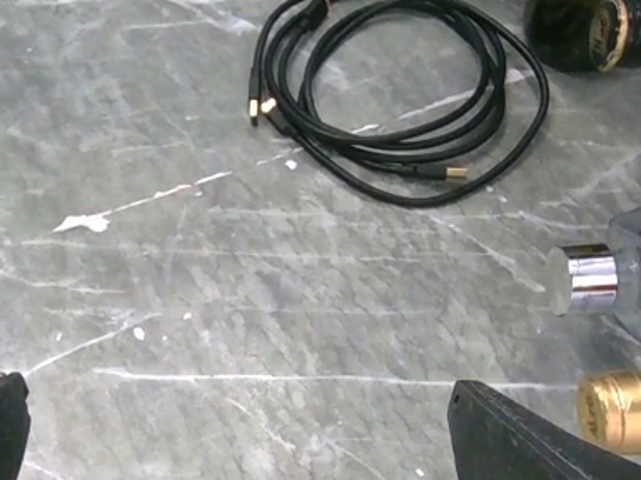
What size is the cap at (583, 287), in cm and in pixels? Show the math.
Actual size ≈ 3.1 cm
Edges: (580, 245), (586, 313)
Apparent size = √((586 − 580)² + (313 − 245)²) = 68 px
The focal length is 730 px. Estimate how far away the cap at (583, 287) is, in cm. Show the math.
Depth = focal length × actual size / apparent size = 730 × 3.1 / 68 = 33.3 cm
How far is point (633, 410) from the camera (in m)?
0.240
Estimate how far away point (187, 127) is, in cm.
47.0
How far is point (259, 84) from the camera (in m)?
0.472
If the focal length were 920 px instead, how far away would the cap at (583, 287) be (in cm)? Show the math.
Depth = focal length × actual size / apparent size = 920 × 3.1 / 68 = 41.9 cm
